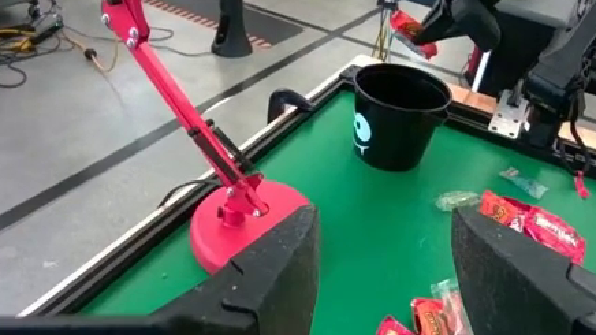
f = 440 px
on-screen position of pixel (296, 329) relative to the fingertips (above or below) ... below
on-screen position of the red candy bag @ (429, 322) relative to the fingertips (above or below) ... below
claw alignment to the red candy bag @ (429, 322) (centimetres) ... right 7, then down 26
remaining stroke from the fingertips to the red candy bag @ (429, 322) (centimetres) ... 26
